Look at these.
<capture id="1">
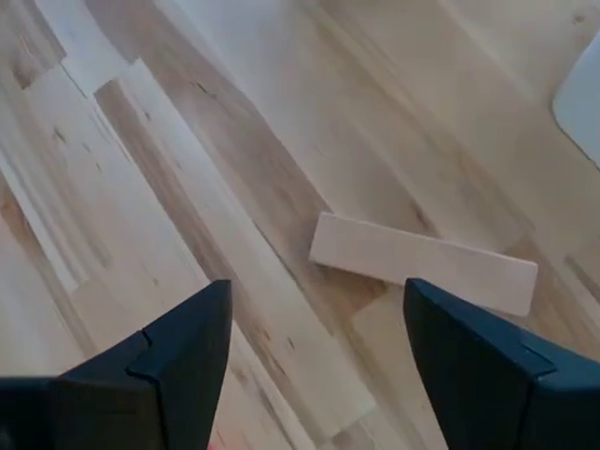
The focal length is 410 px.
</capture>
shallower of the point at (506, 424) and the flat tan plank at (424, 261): point at (506, 424)
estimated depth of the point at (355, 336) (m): 0.239
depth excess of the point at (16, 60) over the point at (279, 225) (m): 0.043
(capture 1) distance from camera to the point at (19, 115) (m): 0.289
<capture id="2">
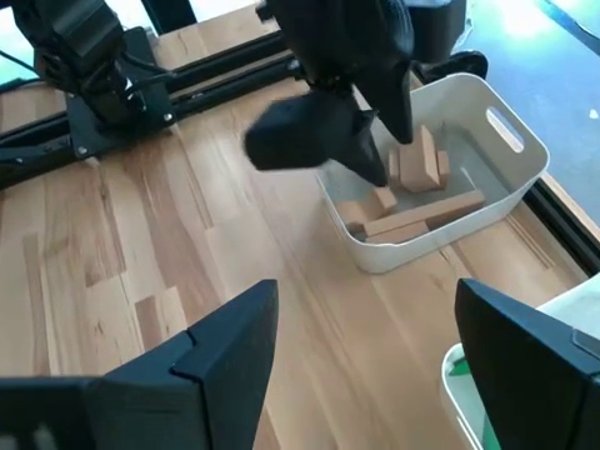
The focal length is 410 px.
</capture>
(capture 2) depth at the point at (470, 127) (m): 0.432
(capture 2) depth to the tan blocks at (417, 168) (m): 0.396
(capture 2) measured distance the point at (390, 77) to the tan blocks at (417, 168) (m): 0.155
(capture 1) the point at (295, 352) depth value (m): 0.241
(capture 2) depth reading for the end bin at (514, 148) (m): 0.378
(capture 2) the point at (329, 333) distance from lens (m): 0.372
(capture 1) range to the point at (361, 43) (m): 0.264
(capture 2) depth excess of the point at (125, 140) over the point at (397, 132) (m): 0.196
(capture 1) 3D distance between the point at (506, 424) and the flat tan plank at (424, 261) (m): 0.179
